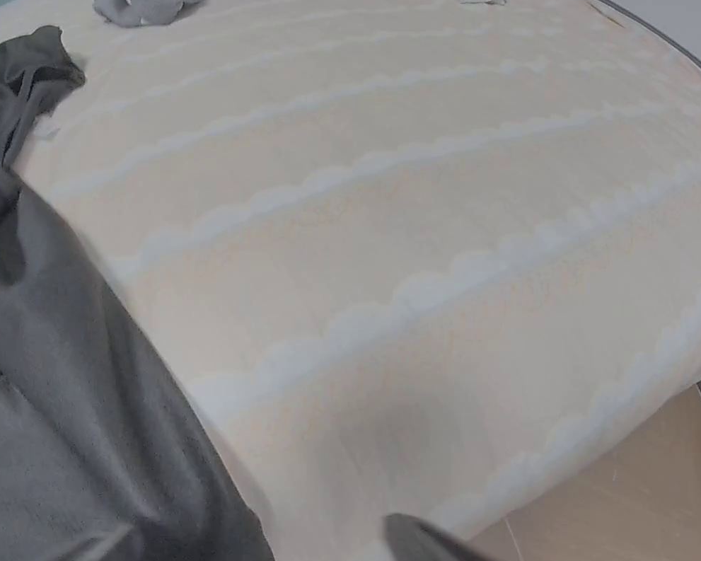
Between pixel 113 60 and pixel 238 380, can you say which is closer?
pixel 238 380

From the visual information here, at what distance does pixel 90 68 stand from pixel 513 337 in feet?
1.237

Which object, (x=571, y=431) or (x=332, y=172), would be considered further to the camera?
(x=332, y=172)

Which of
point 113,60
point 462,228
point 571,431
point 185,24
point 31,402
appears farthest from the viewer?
point 185,24

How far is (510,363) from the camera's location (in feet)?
0.450

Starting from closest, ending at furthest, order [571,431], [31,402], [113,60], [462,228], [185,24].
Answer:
1. [31,402]
2. [571,431]
3. [462,228]
4. [113,60]
5. [185,24]

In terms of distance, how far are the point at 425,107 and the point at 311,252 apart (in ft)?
0.474

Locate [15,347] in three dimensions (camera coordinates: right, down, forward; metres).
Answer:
(-0.126, 0.022, 0.100)

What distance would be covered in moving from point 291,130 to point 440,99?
108mm

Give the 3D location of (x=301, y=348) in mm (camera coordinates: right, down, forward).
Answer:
(-17, 24, 128)

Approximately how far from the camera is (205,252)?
147mm

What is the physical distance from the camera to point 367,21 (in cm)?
33.1

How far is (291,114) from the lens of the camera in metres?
0.215

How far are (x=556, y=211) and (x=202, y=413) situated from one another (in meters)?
0.195

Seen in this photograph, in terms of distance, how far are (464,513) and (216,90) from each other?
0.272 metres

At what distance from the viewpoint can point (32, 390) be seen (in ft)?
0.316

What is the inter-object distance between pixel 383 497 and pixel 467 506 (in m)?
0.032

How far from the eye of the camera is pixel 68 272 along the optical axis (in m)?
0.123

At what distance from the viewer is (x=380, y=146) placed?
0.202 meters

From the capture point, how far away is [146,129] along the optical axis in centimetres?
19.9

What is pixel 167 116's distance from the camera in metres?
0.208

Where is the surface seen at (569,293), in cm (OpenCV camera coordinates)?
(9.9, 0.3, 16.0)

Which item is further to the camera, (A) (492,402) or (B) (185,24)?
(B) (185,24)
